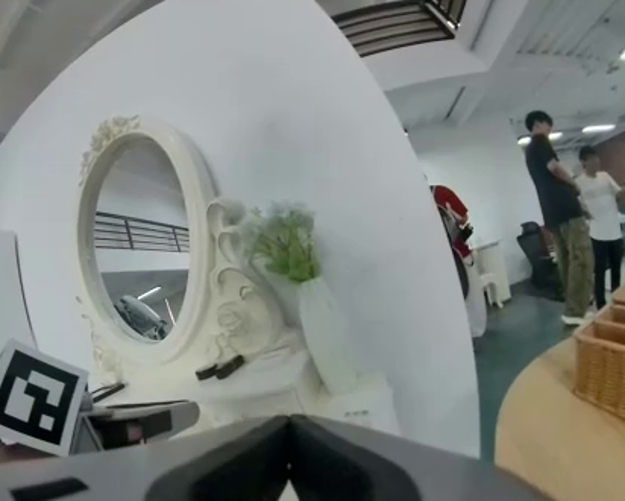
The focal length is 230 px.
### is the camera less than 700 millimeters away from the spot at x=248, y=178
yes

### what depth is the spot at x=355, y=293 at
about 411 millimeters

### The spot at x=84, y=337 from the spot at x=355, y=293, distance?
about 827 millimeters

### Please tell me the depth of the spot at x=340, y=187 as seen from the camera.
about 433 millimeters

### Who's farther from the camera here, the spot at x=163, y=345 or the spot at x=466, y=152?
the spot at x=466, y=152

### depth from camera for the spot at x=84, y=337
about 491 millimeters

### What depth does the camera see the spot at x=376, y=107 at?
about 434 millimeters

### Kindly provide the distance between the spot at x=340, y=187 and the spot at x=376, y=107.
about 187 millimeters

